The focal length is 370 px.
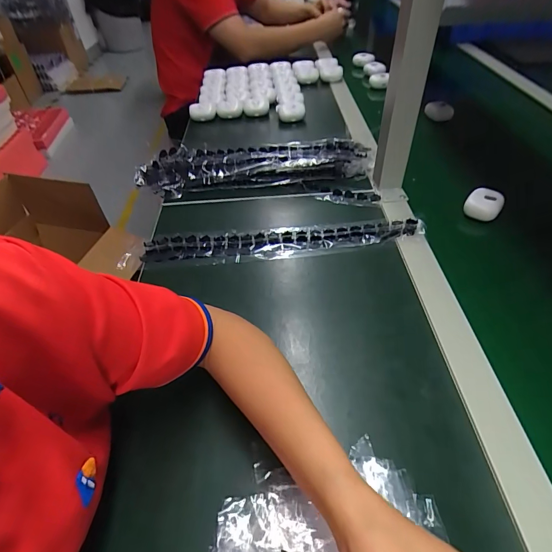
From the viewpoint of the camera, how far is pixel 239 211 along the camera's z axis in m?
0.593

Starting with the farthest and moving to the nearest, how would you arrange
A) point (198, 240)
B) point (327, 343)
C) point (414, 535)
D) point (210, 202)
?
point (210, 202), point (198, 240), point (327, 343), point (414, 535)

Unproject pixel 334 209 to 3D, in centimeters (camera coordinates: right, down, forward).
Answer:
(9.1, -10.4, 57.3)

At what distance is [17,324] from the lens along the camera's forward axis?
0.652 feet

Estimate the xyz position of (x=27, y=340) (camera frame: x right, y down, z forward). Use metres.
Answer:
(-0.139, 0.036, 0.205)

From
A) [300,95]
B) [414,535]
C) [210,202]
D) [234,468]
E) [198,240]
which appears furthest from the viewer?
[300,95]

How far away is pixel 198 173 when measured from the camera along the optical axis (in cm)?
60.8

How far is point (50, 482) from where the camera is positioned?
0.202m

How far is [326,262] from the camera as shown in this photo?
491 millimetres

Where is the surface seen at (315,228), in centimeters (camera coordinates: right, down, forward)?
(5.7, -6.8, 53.0)

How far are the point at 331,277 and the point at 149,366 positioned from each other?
26.7 centimetres

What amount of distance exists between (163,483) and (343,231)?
367mm

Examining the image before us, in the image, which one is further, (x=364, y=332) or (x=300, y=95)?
(x=300, y=95)

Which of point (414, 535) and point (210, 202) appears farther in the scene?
point (210, 202)

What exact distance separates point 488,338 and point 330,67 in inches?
31.36

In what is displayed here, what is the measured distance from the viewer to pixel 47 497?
0.199 meters

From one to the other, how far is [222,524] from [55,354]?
7.26 inches

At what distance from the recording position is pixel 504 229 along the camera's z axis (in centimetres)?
55.1

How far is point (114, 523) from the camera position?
0.289m

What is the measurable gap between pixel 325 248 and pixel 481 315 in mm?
489

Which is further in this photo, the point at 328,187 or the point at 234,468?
the point at 328,187

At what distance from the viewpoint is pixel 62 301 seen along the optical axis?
22.3cm

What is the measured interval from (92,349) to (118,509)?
0.149 metres
